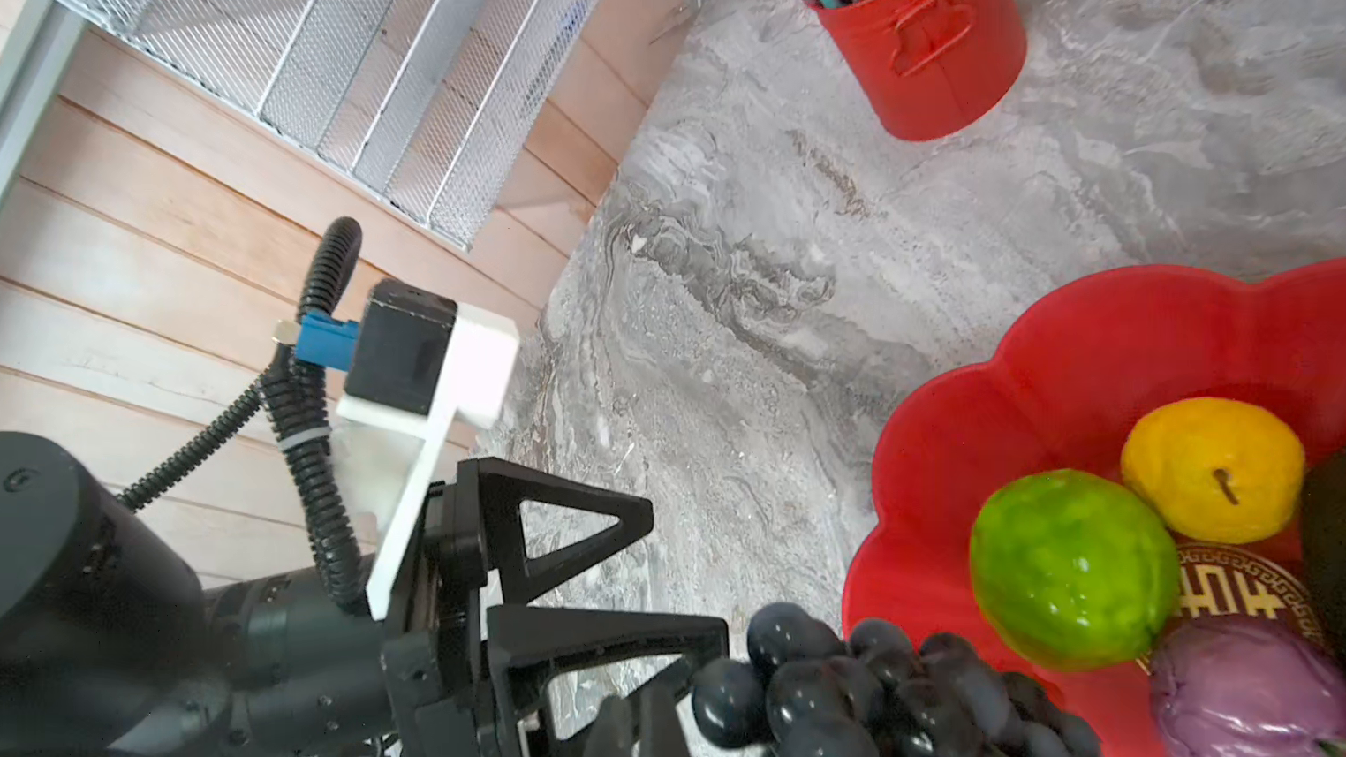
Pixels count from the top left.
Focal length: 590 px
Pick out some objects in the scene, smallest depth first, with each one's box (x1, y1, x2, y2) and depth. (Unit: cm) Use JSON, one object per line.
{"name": "green lime", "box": [970, 470, 1179, 670], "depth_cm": 21.1}
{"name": "yellow lemon", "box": [1122, 397, 1305, 544], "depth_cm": 21.1}

